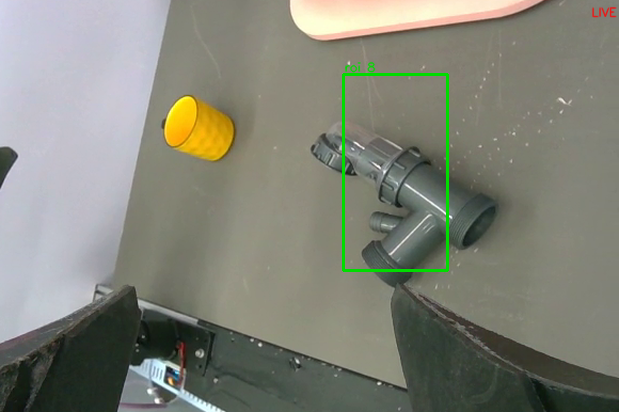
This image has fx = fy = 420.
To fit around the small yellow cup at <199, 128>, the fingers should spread 0.082 m.
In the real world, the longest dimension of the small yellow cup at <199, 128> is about 0.119 m.
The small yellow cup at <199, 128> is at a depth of 0.652 m.
